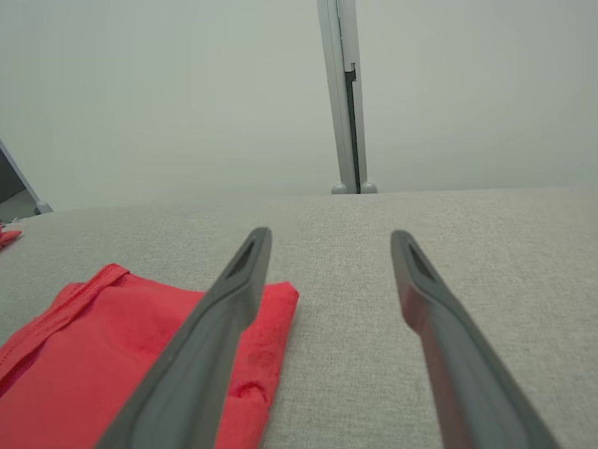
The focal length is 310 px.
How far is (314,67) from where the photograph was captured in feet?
1.98

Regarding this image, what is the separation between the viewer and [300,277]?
28.6 centimetres

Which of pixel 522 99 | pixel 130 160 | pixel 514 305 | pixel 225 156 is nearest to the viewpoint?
pixel 514 305

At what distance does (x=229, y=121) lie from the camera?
0.72m

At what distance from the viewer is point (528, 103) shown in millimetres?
520

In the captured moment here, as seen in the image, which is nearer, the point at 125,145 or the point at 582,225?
the point at 582,225

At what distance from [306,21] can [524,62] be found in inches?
16.10

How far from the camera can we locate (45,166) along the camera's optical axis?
3.138ft

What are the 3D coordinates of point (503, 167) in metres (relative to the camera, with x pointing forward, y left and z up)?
(0.595, -0.437, 0.123)

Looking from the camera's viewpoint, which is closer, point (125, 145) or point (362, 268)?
point (362, 268)

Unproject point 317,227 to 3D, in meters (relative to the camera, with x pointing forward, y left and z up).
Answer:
(0.360, -0.023, -0.003)

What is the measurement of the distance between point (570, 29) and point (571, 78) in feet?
0.27

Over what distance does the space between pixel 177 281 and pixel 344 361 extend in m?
0.19

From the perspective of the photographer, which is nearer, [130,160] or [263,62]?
[263,62]

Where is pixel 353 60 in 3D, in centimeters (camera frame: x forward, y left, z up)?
(57.9, -10.7, 32.2)

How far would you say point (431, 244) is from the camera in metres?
0.29

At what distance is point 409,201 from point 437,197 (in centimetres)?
3.8

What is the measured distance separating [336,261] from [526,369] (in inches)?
6.75

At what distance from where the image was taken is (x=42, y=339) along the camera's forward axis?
0.754 feet

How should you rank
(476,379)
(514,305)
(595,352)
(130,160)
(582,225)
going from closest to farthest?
(476,379) → (595,352) → (514,305) → (582,225) → (130,160)

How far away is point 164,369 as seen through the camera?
0.06 meters

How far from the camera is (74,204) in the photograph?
1011mm

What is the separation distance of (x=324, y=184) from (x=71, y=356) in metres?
0.60
